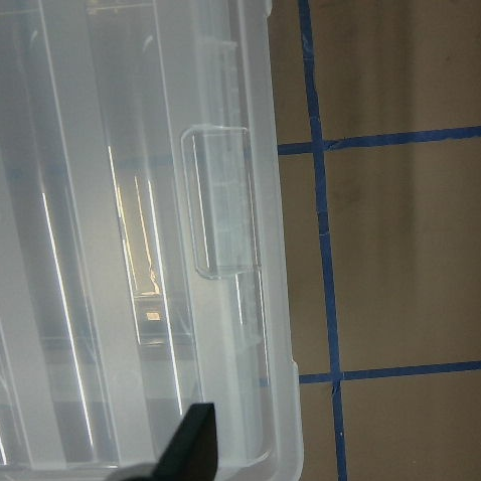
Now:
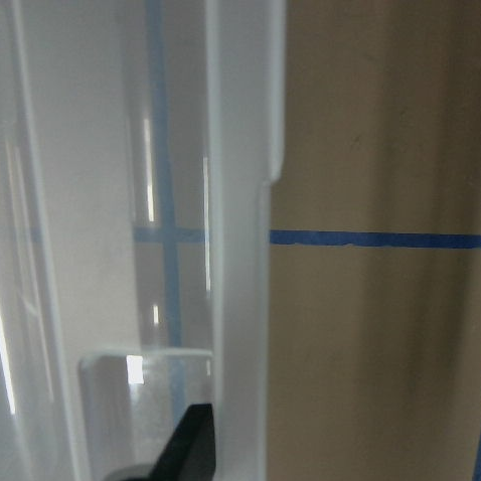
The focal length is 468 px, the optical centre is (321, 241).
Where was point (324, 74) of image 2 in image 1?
[421, 16]
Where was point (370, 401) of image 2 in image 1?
[473, 263]
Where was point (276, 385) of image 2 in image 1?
[400, 258]
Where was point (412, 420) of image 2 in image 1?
out of view
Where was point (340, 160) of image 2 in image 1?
[436, 76]
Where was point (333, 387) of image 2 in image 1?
[443, 255]
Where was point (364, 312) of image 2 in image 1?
[463, 191]
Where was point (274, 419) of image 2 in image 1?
[400, 286]
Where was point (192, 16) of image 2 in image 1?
out of view
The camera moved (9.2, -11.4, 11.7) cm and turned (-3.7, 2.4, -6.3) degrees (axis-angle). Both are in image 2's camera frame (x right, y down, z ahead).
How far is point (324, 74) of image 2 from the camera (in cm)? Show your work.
Match in image 1: (421, 16)
Lens distortion: small
Corrected for the turn = (421, 16) rotated by (3.7, -2.4, 6.3) degrees = (430, -8)
Shift in x = 430 - 324 = 106 px
Pixels from centre = 430 - 321 = 109 px
Depth = (focal length · move right - pixels from centre · move ahead) / shift = (468 · 9.2 - 109 · 11.7) / 106 = (4305.6 - 1275.3) / 106 = 3030.3 / 106 = 28.6 cm
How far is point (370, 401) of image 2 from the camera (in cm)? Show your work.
Match in image 1: (473, 263)
Lens distortion: small
Corrected for the turn = (473, 263) rotated by (3.7, -2.4, 6.3) degrees = (450, 248)
Shift in y = 248 - 401 = -153 px
Pixels from centre = 248 - 241 = 7 px
Depth = (focal length · move down - pixels from centre · move ahead) / shift = (468 · (-11.4) - 7 · 11.7) / (-153) = (-5335.2 - 81.9) / (-153) = -5417.1 / (-153) = 35.4 cm
